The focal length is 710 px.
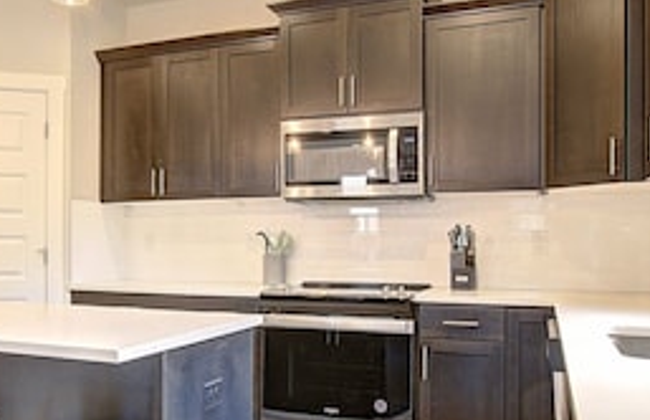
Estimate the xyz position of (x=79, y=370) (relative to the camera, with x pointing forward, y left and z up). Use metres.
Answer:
(1.86, 0.68, -0.44)

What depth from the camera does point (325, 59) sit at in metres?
4.06

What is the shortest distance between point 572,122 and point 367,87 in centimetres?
104

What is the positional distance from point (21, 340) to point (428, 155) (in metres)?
2.69

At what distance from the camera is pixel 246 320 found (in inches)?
89.4

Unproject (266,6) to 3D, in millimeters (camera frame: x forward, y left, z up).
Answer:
(4463, 394, 1254)

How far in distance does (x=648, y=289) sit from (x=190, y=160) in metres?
2.58

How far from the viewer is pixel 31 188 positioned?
4191 millimetres

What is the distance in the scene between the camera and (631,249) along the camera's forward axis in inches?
154

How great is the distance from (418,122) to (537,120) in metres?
0.57

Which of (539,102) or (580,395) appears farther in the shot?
(539,102)

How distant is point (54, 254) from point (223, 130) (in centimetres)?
131

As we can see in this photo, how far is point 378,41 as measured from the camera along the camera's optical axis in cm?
398

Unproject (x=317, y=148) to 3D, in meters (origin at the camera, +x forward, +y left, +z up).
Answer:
(4.07, 0.08, 0.34)

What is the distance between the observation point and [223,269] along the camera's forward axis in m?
4.61

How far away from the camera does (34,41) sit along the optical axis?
423cm

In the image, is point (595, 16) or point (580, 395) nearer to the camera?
point (580, 395)

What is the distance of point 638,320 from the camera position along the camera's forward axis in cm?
261

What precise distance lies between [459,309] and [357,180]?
90 centimetres

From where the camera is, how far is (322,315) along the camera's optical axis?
3720 millimetres
